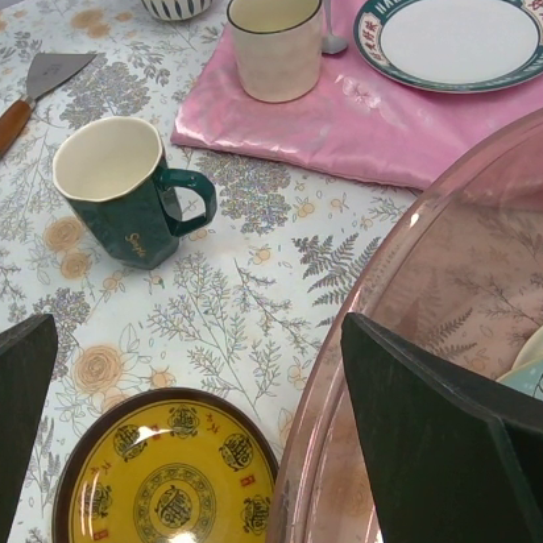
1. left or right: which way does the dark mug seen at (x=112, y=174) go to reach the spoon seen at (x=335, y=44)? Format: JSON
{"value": "right"}
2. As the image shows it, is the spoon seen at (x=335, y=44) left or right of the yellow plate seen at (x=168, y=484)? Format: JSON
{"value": "right"}
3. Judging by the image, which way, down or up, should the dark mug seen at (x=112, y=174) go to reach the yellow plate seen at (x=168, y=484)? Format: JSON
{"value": "down"}
